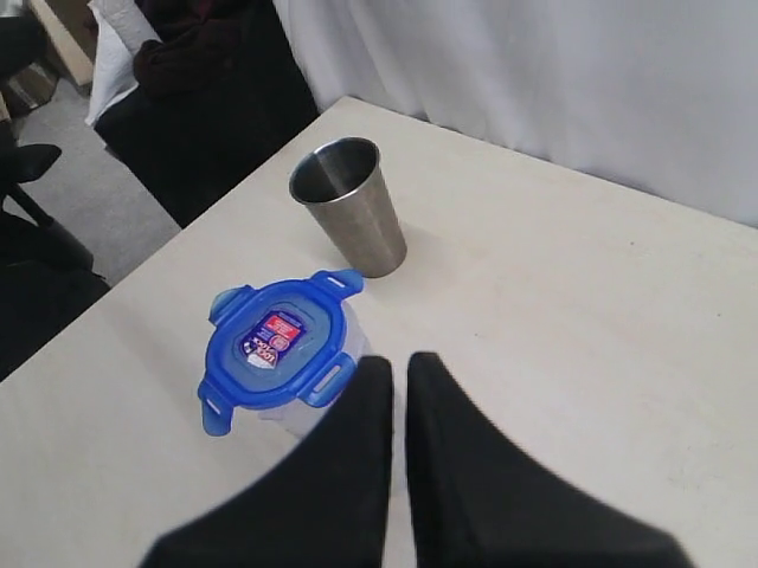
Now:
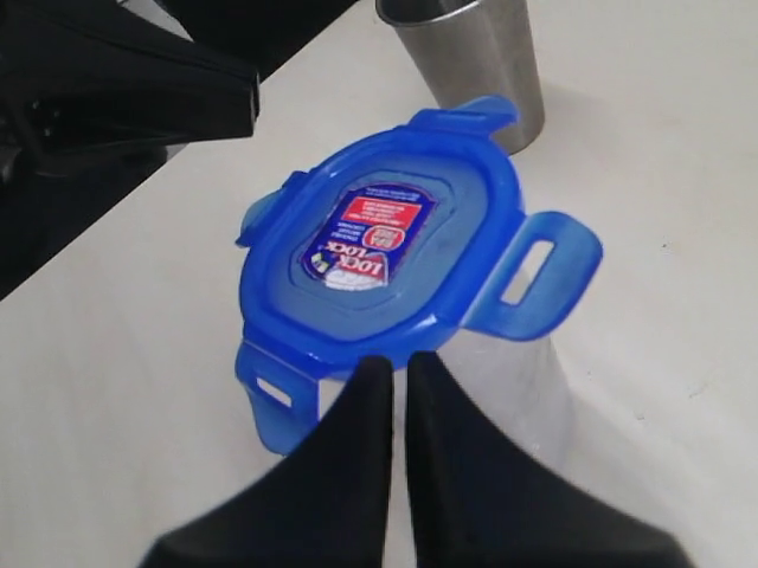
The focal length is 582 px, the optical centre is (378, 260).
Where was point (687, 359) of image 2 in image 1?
[485, 403]
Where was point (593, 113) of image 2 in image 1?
[435, 245]
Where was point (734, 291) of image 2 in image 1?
[511, 360]
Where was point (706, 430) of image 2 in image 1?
hidden
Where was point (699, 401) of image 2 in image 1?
hidden
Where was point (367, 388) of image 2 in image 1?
on the gripper
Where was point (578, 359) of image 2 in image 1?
hidden
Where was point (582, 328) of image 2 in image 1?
hidden
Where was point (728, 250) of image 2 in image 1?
[509, 335]
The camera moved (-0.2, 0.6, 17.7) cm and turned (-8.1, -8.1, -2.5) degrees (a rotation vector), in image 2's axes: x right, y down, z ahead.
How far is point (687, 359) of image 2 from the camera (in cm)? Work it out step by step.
Match in image 1: (485, 403)
Lens distortion: small
Corrected for the turn = (485, 403) rotated by (8.1, 8.1, 2.5) degrees = (564, 328)
Disparity in x = 564 - 687 = -123 px
Pixels from centre = 564 - 378 = 186 px
Depth = (focal length * move right - pixels from centre * move ahead) / disparity = (582 * (-0.2) - 186 * 17.7) / (-123) = (-116.4 - 3292.2) / (-123) = -3408.6 / (-123) = 27.7 cm
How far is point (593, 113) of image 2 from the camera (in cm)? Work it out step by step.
Match in image 1: (435, 245)
Lens distortion: small
Corrected for the turn = (435, 245) rotated by (8.1, 8.1, 2.5) degrees = (524, 165)
Disparity in x = 524 - 593 = -69 px
Pixels from centre = 524 - 378 = 146 px
Depth = (focal length * move right - pixels from centre * move ahead) / disparity = (582 * (-0.2) - 146 * 17.7) / (-69) = (-116.4 - 2584.2) / (-69) = -2700.6 / (-69) = 39.1 cm
